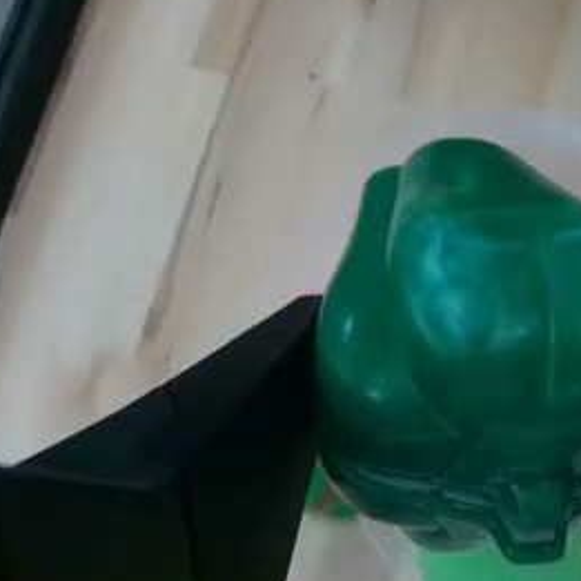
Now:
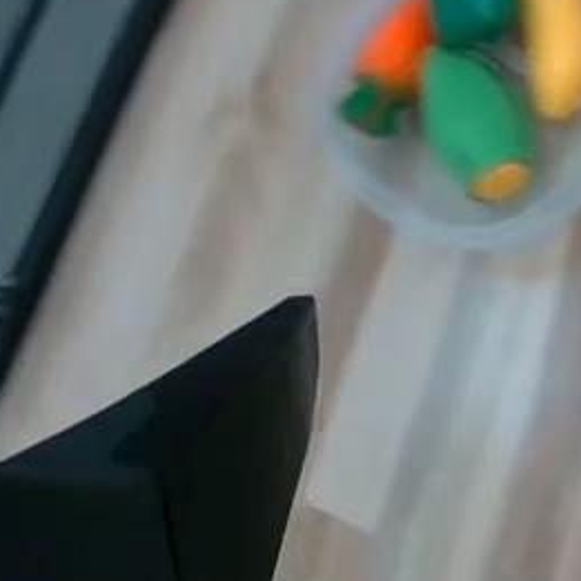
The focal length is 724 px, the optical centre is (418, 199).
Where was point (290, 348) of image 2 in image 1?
on the gripper
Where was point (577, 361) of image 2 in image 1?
out of view
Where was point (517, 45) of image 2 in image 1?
out of view
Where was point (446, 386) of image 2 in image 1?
out of view
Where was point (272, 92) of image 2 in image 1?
[169, 347]
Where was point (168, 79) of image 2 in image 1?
[15, 294]
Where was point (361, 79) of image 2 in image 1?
hidden
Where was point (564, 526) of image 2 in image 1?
out of view
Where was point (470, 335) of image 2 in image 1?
out of view
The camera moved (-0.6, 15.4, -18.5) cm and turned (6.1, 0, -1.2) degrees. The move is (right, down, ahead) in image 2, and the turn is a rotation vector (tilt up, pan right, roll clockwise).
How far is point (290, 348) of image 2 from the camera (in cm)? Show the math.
Match in image 1: it moves with the camera, so can't triangulate
Estimated depth ~ 8.9 cm
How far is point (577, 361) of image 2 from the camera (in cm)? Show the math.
Match in image 1: out of view, so can't triangulate
Estimated depth ~ 34.7 cm
